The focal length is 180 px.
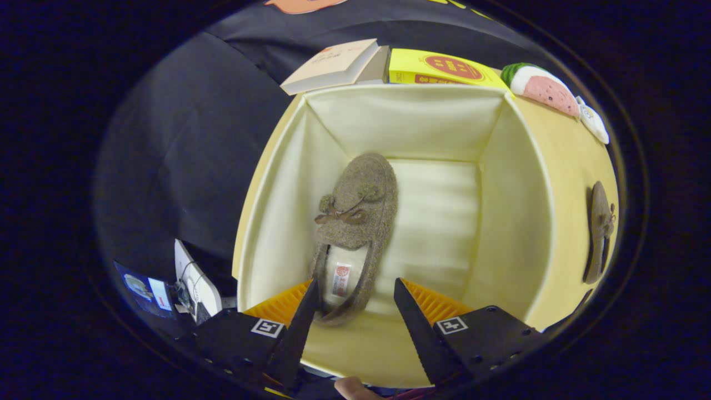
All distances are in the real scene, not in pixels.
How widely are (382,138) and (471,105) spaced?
0.111 metres

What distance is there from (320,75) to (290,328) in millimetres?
393

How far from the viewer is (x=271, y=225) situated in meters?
0.131

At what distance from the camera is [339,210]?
0.191m

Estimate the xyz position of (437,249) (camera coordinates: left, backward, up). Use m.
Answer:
(-0.095, -0.202, -0.066)

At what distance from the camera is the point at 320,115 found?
17.0 centimetres

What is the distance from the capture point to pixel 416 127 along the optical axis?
0.526 ft

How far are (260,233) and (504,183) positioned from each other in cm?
21.4

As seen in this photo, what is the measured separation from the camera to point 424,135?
172mm

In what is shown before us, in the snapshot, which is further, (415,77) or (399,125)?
(415,77)

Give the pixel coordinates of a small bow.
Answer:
(355, 217)

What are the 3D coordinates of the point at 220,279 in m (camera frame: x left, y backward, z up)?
(0.614, -0.524, -0.386)

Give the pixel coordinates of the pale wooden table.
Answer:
(572, 166)

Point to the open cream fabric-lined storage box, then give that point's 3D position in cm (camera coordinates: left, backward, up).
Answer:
(389, 120), at (-2.8, -15.8, 9.4)

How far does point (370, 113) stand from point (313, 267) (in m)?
0.192

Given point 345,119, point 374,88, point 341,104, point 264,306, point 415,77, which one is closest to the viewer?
point 264,306

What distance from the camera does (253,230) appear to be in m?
0.114

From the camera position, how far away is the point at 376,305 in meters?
0.196

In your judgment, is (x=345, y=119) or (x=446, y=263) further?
(x=446, y=263)

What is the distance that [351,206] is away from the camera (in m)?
0.188
